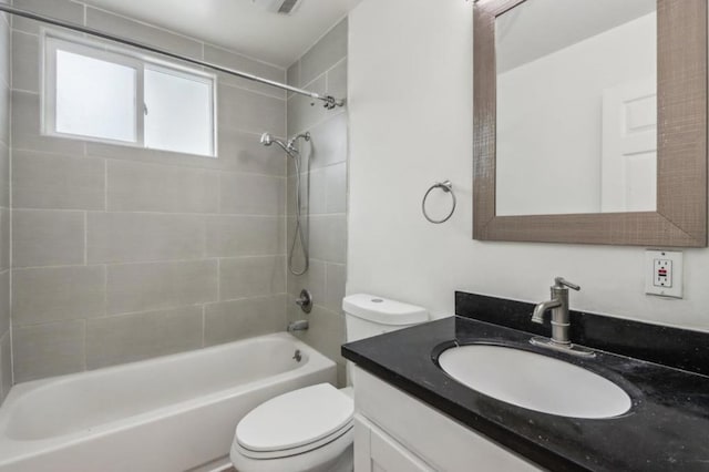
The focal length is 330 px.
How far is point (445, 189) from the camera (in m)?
1.316
